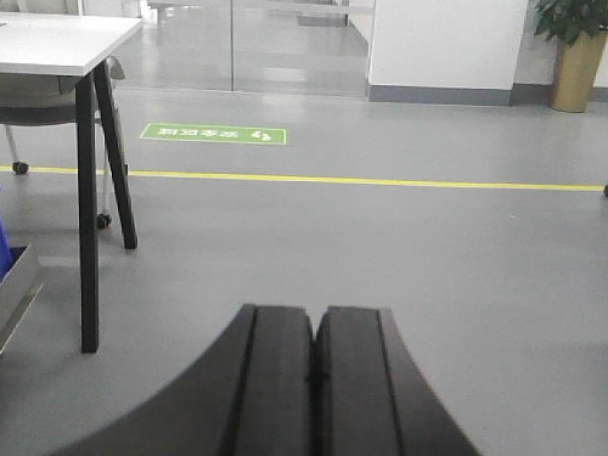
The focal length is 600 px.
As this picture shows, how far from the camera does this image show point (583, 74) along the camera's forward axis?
3919mm

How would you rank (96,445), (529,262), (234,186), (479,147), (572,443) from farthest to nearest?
(479,147), (234,186), (529,262), (572,443), (96,445)

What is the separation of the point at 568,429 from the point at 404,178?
1.573m

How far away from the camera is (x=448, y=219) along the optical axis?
2.388m

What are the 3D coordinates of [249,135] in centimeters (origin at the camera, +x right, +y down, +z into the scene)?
(-29.6, -50.9, 328.7)

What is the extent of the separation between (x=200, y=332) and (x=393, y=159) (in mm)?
1674

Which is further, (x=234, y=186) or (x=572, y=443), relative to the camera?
(x=234, y=186)

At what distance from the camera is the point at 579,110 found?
13.217 ft

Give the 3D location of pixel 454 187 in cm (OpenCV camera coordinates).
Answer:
(67.4, -18.1, 269.7)

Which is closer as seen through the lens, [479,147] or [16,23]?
[16,23]

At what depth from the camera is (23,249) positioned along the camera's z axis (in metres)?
1.285

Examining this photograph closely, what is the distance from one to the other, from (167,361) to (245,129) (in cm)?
205.5

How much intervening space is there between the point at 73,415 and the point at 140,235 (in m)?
0.903

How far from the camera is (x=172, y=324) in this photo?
1.681m

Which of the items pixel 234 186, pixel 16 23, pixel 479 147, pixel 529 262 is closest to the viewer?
pixel 16 23

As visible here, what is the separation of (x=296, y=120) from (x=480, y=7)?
1.420 metres

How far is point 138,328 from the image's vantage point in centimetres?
165.1

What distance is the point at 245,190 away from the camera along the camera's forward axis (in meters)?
2.572

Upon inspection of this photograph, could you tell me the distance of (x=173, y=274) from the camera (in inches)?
75.85

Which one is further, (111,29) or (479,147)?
(479,147)

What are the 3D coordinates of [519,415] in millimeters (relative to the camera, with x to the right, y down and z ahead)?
(502, 435, 1416)

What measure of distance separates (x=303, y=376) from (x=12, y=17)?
1.953 m

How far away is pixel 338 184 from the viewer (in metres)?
2.688
